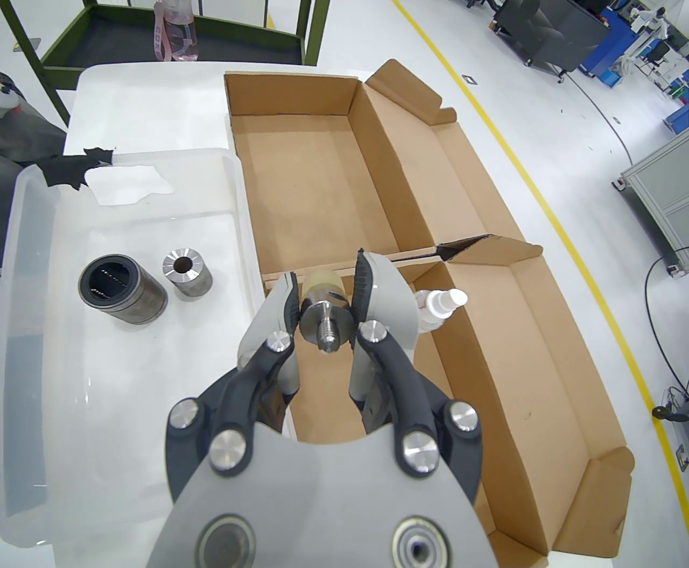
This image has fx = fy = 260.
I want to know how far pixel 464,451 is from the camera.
About 6.2 centimetres.
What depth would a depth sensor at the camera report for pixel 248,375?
About 7.6 centimetres.
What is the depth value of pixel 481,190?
About 48.4 centimetres.
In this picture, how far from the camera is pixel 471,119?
About 170.1 centimetres.
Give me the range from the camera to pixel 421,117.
About 50.5 centimetres.
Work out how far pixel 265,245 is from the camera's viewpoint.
About 33.7 centimetres.
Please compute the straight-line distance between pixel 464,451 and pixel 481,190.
About 53.0 centimetres.
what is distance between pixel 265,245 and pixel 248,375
About 27.7 centimetres.
